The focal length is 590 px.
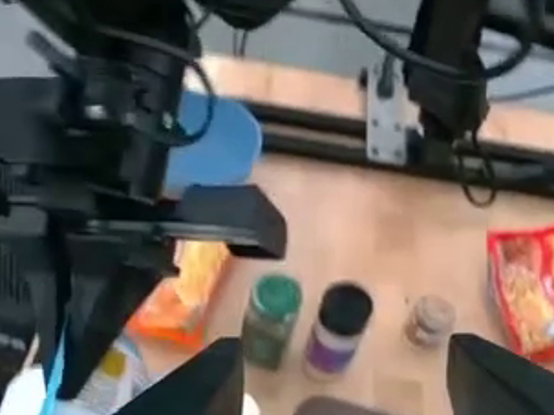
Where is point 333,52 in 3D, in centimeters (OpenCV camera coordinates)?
(20.1, -54.4, 212.6)

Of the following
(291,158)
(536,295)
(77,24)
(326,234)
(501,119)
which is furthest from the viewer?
(501,119)

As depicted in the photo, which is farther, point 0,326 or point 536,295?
point 0,326

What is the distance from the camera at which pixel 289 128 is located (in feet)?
2.53

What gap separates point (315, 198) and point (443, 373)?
251 millimetres

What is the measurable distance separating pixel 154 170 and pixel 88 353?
0.09 metres

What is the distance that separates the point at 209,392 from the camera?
0.261ft

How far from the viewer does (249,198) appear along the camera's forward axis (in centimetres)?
25.7

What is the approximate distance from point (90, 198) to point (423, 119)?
54.7cm

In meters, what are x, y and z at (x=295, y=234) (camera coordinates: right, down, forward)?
(0.021, 0.032, 0.673)

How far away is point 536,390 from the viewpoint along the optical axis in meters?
0.08

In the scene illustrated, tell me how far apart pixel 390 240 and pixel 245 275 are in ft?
0.58

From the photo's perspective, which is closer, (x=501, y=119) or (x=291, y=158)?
(x=291, y=158)

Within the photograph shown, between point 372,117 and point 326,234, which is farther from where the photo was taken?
point 372,117

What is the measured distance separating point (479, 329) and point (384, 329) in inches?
4.14

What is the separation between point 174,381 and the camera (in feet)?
0.27

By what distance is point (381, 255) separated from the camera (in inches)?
26.31

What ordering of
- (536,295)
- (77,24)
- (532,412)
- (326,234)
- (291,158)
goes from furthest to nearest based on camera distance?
(291,158)
(326,234)
(536,295)
(77,24)
(532,412)

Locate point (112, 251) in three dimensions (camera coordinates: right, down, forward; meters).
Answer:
(-0.073, 0.020, 0.263)

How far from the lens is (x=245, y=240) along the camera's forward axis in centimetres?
26.1

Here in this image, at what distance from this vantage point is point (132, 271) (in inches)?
10.83

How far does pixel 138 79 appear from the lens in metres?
0.28

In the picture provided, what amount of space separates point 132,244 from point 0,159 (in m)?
0.06
